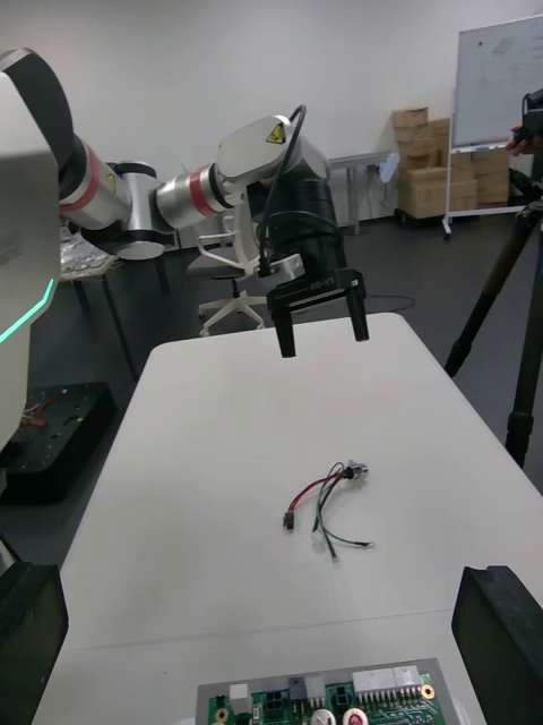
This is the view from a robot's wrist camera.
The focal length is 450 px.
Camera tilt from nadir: 62°
